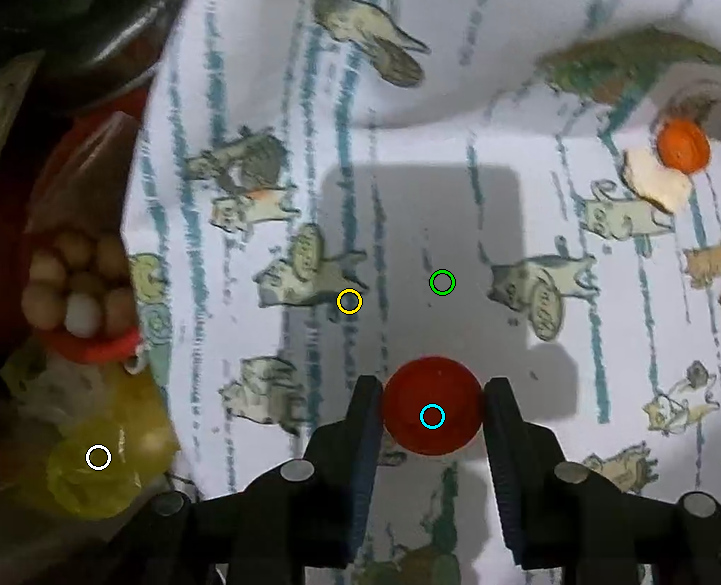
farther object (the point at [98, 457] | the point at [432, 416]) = the point at [98, 457]
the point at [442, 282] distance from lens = 188mm
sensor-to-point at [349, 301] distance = 192mm
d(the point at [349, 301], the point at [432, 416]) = 84mm
